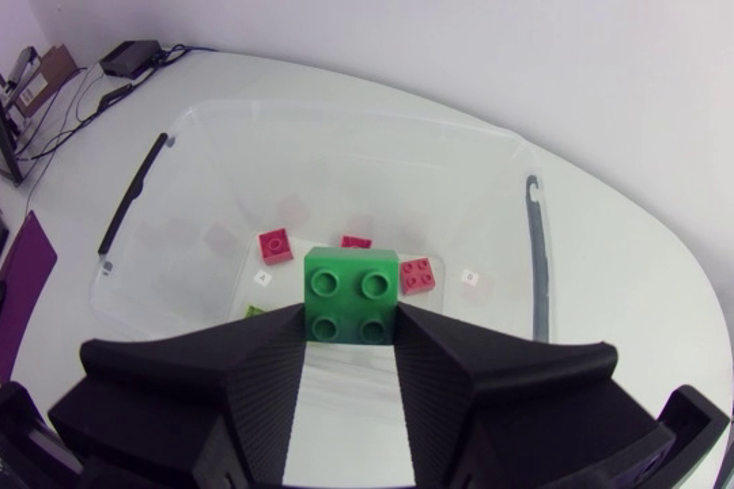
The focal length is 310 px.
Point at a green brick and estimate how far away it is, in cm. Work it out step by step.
Position in the image: (352, 273)
Opposite edges: (304, 294), (395, 297)
Apparent span = √((395 - 304)² + (297 - 294)²) = 91 px
Physical span ≈ 2.9 cm
Depth = focal length × physical span / apparent span = 310 × 2.9 / 91 = 9.9 cm
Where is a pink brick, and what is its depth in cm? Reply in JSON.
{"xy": [415, 270], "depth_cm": 31.1}
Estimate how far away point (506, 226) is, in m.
0.21
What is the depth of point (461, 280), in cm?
32.0
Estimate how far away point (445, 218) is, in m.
0.28
